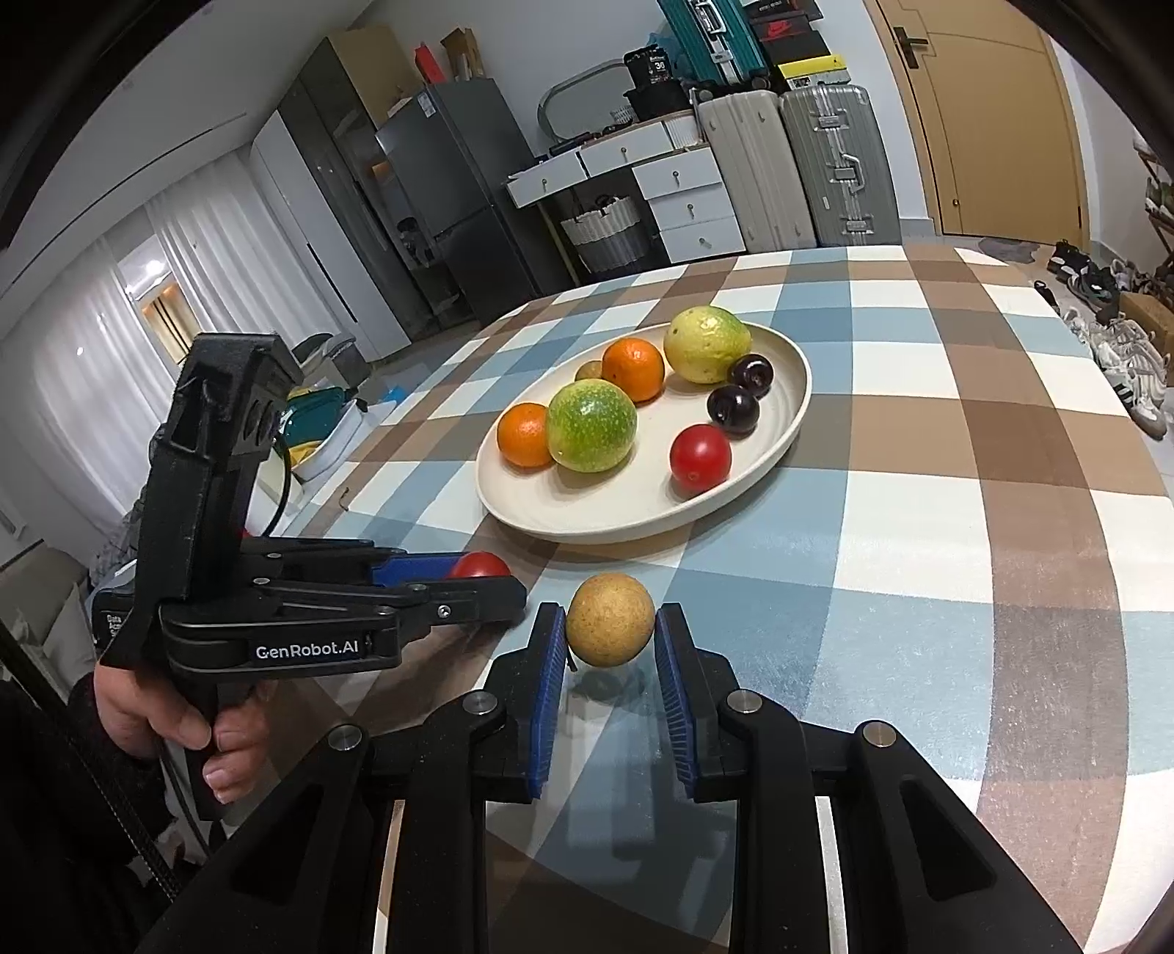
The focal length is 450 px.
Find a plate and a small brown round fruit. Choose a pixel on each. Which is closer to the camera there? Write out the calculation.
Plate: pixel (587, 514), depth ≈ 23.0 cm
Small brown round fruit: pixel (611, 620), depth ≈ 11.7 cm
Comparison: 11.7 < 23.0
Answer: small brown round fruit
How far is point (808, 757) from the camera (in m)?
0.07
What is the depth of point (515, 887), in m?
0.11
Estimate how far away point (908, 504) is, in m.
0.16
